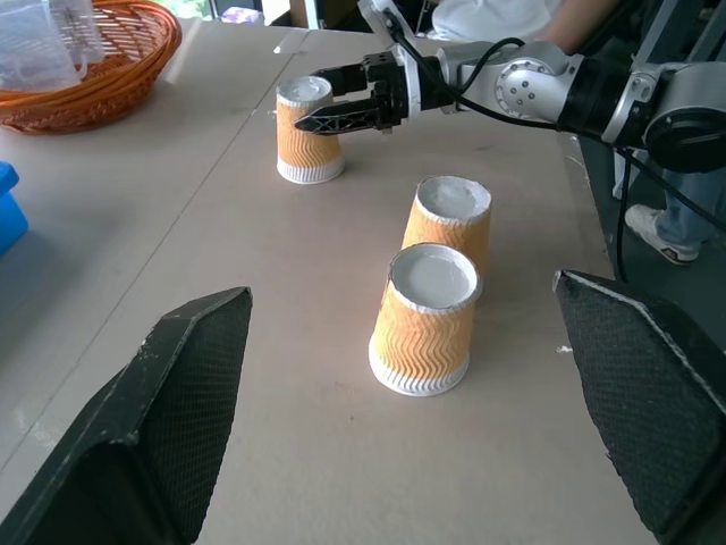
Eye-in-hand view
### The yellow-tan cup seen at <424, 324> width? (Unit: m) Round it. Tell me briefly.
The true width of the yellow-tan cup seen at <424, 324> is 0.06 m.

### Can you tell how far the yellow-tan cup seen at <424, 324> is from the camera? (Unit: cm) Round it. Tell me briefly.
From the lens, the yellow-tan cup seen at <424, 324> is about 26 cm away.

